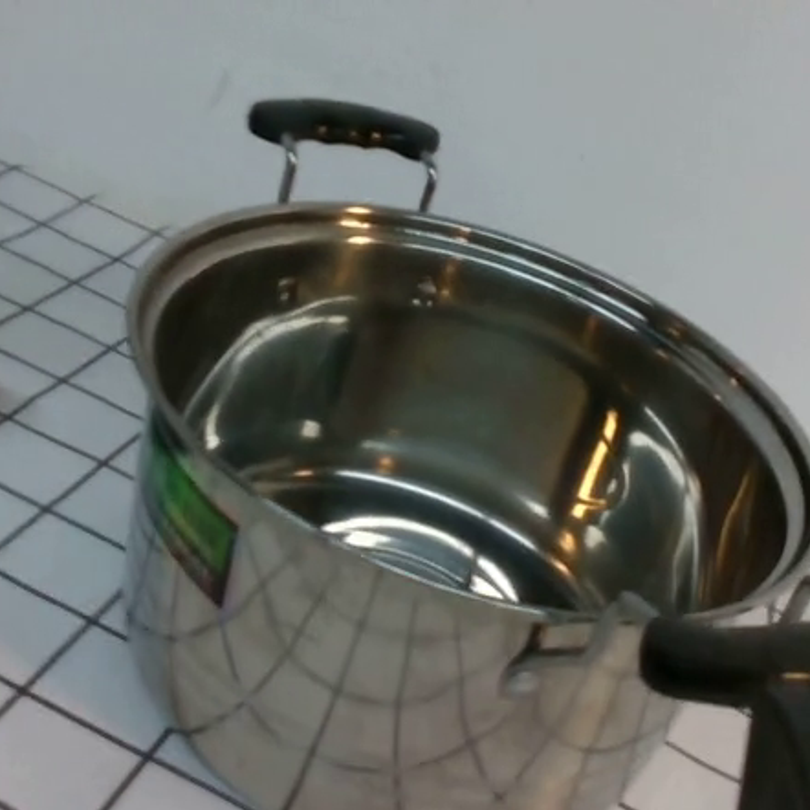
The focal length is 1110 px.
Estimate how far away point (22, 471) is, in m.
0.462
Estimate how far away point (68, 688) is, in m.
0.386
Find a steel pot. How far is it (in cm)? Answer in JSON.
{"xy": [466, 499], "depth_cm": 51.0}
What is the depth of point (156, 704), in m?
0.384
